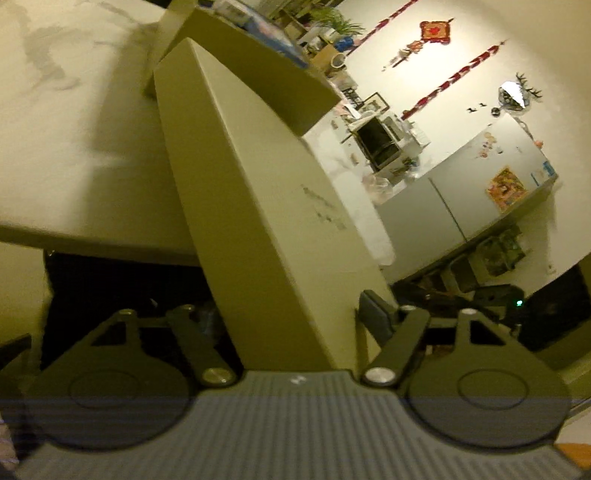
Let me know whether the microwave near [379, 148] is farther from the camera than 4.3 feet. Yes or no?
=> yes
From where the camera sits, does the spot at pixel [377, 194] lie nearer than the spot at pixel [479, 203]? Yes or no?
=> no
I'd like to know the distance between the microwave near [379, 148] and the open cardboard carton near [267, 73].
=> roughly 7.1 feet
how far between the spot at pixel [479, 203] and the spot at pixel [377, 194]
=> Approximately 2.9 feet.
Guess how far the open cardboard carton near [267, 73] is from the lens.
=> 0.9 feet.
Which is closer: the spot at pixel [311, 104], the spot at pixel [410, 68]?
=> The spot at pixel [311, 104] is nearer.
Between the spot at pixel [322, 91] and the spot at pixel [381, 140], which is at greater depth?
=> the spot at pixel [381, 140]
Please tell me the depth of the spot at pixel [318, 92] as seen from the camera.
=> 1.0 feet.
